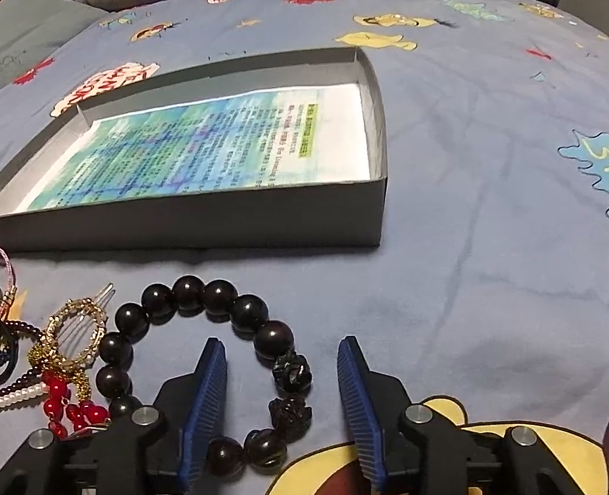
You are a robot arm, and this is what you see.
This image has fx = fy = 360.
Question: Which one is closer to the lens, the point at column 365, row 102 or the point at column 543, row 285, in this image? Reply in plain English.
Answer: The point at column 543, row 285, by the look of it.

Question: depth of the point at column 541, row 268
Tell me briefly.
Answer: 0.140 m from the camera.

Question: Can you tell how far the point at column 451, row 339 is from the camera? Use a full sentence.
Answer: The camera is 0.122 m from the point at column 451, row 339.

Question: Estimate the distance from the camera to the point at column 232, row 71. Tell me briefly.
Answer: Depth: 0.279 m.

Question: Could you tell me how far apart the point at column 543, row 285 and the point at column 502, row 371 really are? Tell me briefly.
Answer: 0.049 m

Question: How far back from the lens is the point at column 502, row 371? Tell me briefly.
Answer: Maybe 0.111 m.

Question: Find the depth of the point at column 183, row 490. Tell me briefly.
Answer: Maybe 0.058 m.

